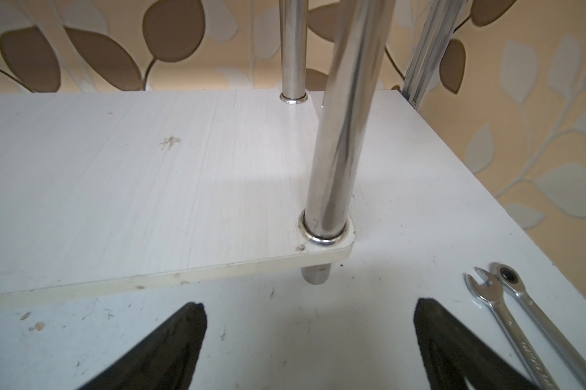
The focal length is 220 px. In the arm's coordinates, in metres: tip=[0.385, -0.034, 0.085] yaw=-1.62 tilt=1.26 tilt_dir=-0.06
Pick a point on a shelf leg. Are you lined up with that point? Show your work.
Shelf leg: at (337, 152)
Where the gripper would land if lowered straight down: (300, 357)
Error right in the picture ≈ 0.010 m
Error up in the picture ≈ 0.041 m
Picture right, in the arm's axes = (cos(yaw), sin(yaw)) = (cos(-1.62), sin(-1.62)) = (-0.049, -0.999)
Picture up, in the arm's axes = (-sin(yaw), cos(yaw)) = (0.999, -0.049)
Move = error right · picture right + error up · picture up = 0.010 · (-0.049, -0.999) + 0.041 · (0.999, -0.049) = (0.040, -0.012) m
Goal = tip + move = (0.385, -0.034) + (0.040, -0.012) = (0.425, -0.046) m
Distance to move = √(0.040² + (-0.012)²) = 0.042 m
Lined up (within 0.02 m)? 0.042 ≥ 0.02, so no
